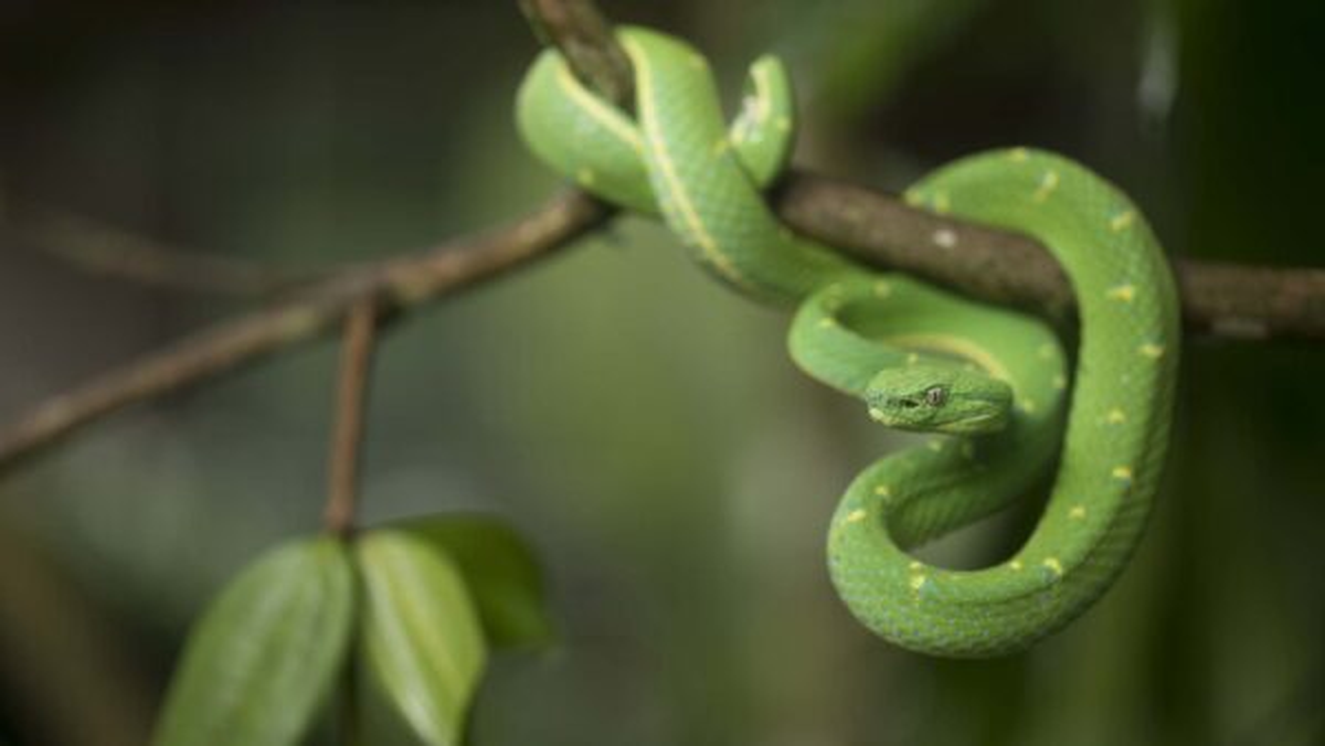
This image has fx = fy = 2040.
The thin twig at x=350, y=418 is roughly 0.5 cm across.
The distance from the camera to the thin twig at x=350, y=418 is 36.2 cm.
End to end, the thin twig at x=350, y=418 spans about 4.2 cm.
